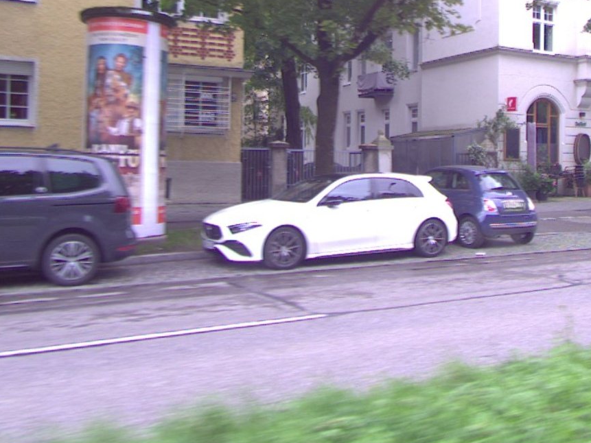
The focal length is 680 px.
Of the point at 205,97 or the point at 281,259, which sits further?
the point at 205,97

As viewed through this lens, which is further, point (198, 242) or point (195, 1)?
point (195, 1)

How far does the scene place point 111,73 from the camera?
11.5 metres

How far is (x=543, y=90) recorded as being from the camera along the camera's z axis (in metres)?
25.3

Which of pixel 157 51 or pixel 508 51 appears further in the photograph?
pixel 508 51

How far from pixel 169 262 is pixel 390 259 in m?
3.42

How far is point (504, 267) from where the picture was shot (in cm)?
961

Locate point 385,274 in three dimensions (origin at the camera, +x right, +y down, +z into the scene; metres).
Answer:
(1.23, 0.69, 9.14)

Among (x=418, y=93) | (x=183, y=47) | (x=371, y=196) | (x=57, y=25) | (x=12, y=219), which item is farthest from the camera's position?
(x=418, y=93)

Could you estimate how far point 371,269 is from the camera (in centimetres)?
1078

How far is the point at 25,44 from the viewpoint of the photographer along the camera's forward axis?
692 inches

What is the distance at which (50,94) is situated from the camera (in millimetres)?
17955

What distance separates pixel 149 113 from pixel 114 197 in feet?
9.61

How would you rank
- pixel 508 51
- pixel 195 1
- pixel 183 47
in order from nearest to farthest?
pixel 195 1 → pixel 183 47 → pixel 508 51

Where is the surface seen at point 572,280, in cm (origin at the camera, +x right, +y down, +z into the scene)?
(351, 73, 834)

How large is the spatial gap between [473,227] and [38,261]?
24.3 ft

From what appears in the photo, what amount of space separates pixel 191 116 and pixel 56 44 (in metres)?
3.90

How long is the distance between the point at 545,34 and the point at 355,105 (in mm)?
12151

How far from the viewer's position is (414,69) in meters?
30.6

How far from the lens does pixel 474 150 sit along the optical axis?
23788mm

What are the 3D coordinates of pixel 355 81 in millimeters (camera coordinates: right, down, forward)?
(3074, -6851, 33742)

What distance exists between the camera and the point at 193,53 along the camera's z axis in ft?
63.6

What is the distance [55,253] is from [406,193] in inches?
216
